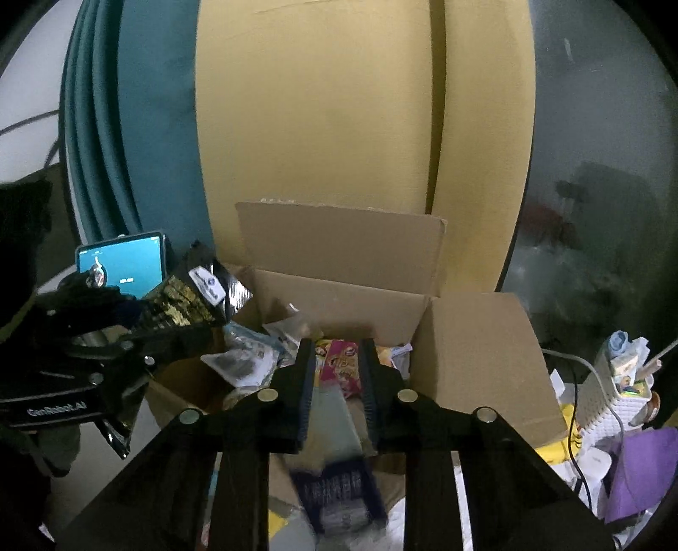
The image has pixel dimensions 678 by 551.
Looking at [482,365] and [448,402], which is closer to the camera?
[448,402]

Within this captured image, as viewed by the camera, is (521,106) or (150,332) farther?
(521,106)

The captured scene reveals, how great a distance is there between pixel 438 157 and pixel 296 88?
174 millimetres

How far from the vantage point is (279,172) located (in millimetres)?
289

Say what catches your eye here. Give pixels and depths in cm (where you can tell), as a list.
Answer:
- cardboard box (339, 304): 37.0 cm
- pink packet (339, 365): 32.3 cm
- dark blue cracker pack (339, 496)

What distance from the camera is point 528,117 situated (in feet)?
0.496

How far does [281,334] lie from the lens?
0.342 m

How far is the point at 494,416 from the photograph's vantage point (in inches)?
2.45

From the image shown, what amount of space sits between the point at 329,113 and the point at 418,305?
0.853ft

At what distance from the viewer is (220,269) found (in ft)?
0.495

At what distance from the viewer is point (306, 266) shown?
35.4cm

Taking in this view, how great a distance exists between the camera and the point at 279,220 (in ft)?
1.046

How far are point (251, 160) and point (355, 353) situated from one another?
0.279 meters

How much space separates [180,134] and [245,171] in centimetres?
18.6

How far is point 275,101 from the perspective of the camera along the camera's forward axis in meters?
0.240

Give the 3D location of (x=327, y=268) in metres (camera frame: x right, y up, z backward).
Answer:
(-0.011, 0.011, -0.346)

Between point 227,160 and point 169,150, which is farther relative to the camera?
point 169,150

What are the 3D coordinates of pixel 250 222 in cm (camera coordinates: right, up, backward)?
(-11.6, 7.3, -33.3)
